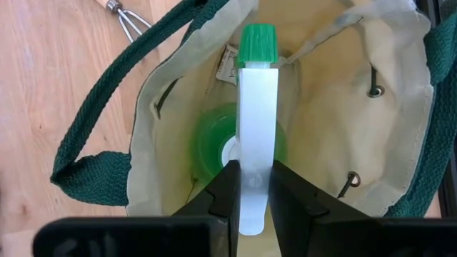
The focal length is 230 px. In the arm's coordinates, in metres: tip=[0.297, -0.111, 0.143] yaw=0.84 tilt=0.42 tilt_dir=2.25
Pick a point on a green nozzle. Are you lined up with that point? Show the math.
Green nozzle: pixel (255, 36)
Where the gripper would land: (251, 169)
Gap right in the picture ≈ -0.004 m
Gap up in the picture ≈ 0.052 m
Picture right, in the arm's axes = (cos(yaw), sin(yaw)) = (cos(0.84), sin(0.84)) = (0.667, 0.745)
Picture up, in the arm's axes = (-sin(yaw), cos(yaw)) = (-0.745, 0.667)
Move = gap right × picture right + gap up × picture up = -0.004 × (0.667, 0.745) + 0.052 × (-0.745, 0.667) = (-0.041, 0.032) m
New position = tip + move = (0.297, -0.111) + (-0.041, 0.032) = (0.256, -0.079) m
Length of the move = √((-0.041)² + 0.032²) = 0.052 m
Lined up (within 0.02 m)? 0.052 ≥ 0.02, so no
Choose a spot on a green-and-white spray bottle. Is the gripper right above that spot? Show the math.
Green-and-white spray bottle: pixel (255, 107)
Where the gripper would land: (251, 169)
Gap right in the picture ≈ -0.002 m
Gap up in the picture ≈ 0.026 m
Picture right, in the arm's axes = (cos(yaw), sin(yaw)) = (cos(0.84), sin(0.84)) = (0.667, 0.745)
Picture up, in the arm's axes = (-sin(yaw), cos(yaw)) = (-0.745, 0.667)
Move = gap right × picture right + gap up × picture up = -0.002 × (0.667, 0.745) + 0.026 × (-0.745, 0.667) = (-0.021, 0.016) m
New position = tip + move = (0.297, -0.111) + (-0.021, 0.016) = (0.276, -0.095) m
Length of the move = √((-0.021)² + 0.016²) = 0.026 m
Lined up (within 0.02 m)? 0.026 ≥ 0.02, so no
